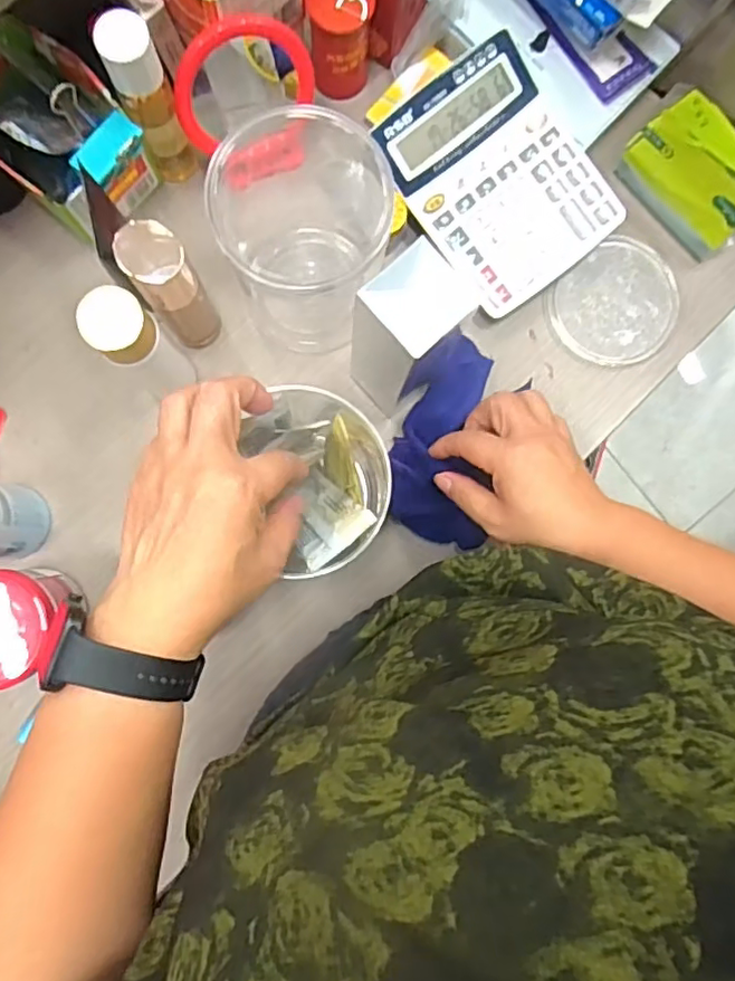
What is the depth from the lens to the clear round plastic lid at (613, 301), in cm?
55.2
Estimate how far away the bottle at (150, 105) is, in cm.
46.9
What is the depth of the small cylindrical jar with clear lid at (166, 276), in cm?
45.5
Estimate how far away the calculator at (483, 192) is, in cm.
52.0
